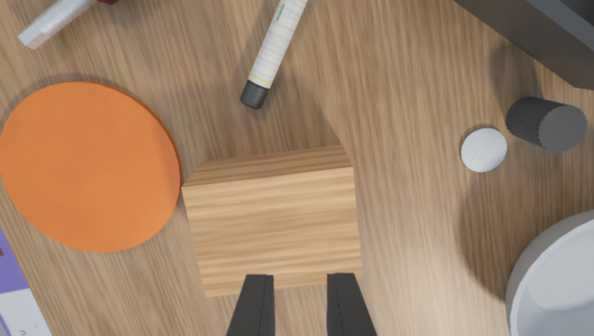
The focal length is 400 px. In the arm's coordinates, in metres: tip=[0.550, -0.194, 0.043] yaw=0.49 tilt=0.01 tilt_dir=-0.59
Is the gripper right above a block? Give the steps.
Block: pixel (274, 218)
Spot straight below the gripper: (298, 239)
Gap right in the picture: about -0.010 m
Gap up in the picture: about 0.010 m
Picture right, in the arm's axes = (cos(yaw), sin(yaw)) = (cos(0.49), sin(0.49)) = (0.882, 0.471)
Picture up, in the arm's axes = (-sin(yaw), cos(yaw)) = (-0.471, 0.882)
Move = gap right * picture right + gap up * picture up = -0.010 * (0.882, 0.471) + 0.010 * (-0.471, 0.882) = (-0.014, 0.004) m
New position = tip + move = (0.550, -0.194) + (-0.014, 0.004) = (0.536, -0.190) m
Length of the move = sqrt((-0.014)^2 + 0.004^2) = 0.015 m
Lined up (within 0.02 m)? 0.015 < 0.02, so yes
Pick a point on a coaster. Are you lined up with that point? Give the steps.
Coaster: pixel (90, 166)
Spot straight below the gripper: (298, 239)
Gap right in the picture: about -0.098 m
Gap up in the picture: about 0.024 m
Picture right, in the arm's axes = (cos(yaw), sin(yaw)) = (cos(0.49), sin(0.49)) = (0.882, 0.471)
Picture up, in the arm's axes = (-sin(yaw), cos(yaw)) = (-0.471, 0.882)
Move = gap right * picture right + gap up * picture up = -0.098 * (0.882, 0.471) + 0.024 * (-0.471, 0.882) = (-0.098, -0.025) m
New position = tip + move = (0.550, -0.194) + (-0.098, -0.025) = (0.452, -0.219) m
Length of the move = sqrt((-0.098)^2 + (-0.025)^2) = 0.101 m
Lined up (within 0.02 m)? 0.101 >= 0.02, so no
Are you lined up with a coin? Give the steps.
Coin: pixel (482, 149)
Spot straight below the gripper: (298, 239)
Gap right in the picture: about 0.089 m
Gap up in the picture: about 0.029 m
Picture right, in the arm's axes = (cos(yaw), sin(yaw)) = (cos(0.49), sin(0.49)) = (0.882, 0.471)
Picture up, in the arm's axes = (-sin(yaw), cos(yaw)) = (-0.471, 0.882)
Move = gap right * picture right + gap up * picture up = 0.089 * (0.882, 0.471) + 0.029 * (-0.471, 0.882) = (0.065, 0.067) m
New position = tip + move = (0.550, -0.194) + (0.065, 0.067) = (0.615, -0.127) m
Length of the move = sqrt(0.065^2 + 0.067^2) = 0.093 m
Lined up (within 0.02 m)? 0.093 >= 0.02, so no
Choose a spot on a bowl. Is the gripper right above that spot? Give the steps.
Bowl: pixel (555, 282)
Spot straight below the gripper: (298, 239)
Gap right in the picture: about 0.135 m
Gap up in the picture: about -0.044 m
Picture right, in the arm's axes = (cos(yaw), sin(yaw)) = (cos(0.49), sin(0.49)) = (0.882, 0.471)
Picture up, in the arm's axes = (-sin(yaw), cos(yaw)) = (-0.471, 0.882)
Move = gap right * picture right + gap up * picture up = 0.135 * (0.882, 0.471) + (-0.044) * (-0.471, 0.882) = (0.140, 0.025) m
New position = tip + move = (0.550, -0.194) + (0.140, 0.025) = (0.690, -0.169) m
Length of the move = sqrt(0.140^2 + 0.025^2) = 0.142 m
Lined up (within 0.02 m)? 0.142 >= 0.02, so no
